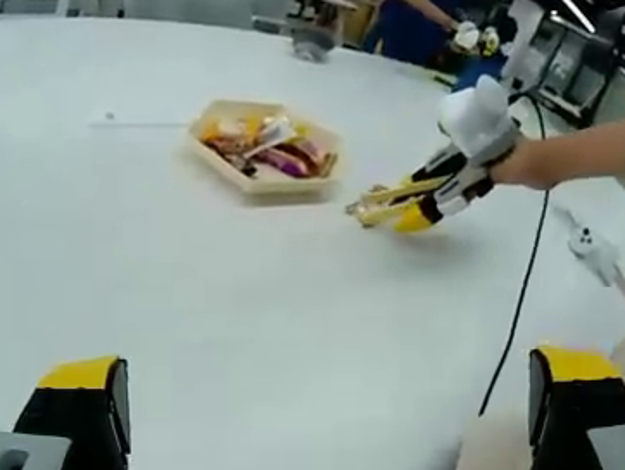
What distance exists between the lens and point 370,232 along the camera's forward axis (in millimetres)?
436

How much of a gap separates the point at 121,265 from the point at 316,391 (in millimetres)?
193

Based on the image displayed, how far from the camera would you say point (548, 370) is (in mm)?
87

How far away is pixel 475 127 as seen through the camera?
32.1 cm

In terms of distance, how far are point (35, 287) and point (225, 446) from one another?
0.195 m

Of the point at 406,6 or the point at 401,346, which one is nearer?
the point at 401,346

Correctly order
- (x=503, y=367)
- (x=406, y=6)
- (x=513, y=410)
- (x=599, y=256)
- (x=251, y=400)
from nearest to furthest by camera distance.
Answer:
(x=251, y=400) < (x=513, y=410) < (x=503, y=367) < (x=599, y=256) < (x=406, y=6)

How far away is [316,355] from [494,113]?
0.271 m

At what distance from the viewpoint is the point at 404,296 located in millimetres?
373

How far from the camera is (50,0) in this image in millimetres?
1222

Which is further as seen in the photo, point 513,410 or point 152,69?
point 152,69

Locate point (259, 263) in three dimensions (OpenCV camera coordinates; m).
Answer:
(-0.050, 0.028, 0.347)

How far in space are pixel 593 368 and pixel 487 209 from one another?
0.549 m

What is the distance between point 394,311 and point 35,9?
6.949 feet

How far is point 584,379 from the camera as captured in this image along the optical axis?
0.252 ft

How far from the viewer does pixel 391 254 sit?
1.366ft

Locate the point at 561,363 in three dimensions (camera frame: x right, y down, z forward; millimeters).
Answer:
(74, 42, 87)

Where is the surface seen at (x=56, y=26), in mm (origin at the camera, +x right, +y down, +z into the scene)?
(-654, -491, 638)

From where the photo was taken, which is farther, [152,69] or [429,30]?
[429,30]

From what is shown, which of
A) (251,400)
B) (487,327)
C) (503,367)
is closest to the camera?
(251,400)

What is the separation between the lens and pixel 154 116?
47.4 centimetres

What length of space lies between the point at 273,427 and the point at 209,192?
0.260 meters

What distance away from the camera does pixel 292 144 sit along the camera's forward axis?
1.555 ft
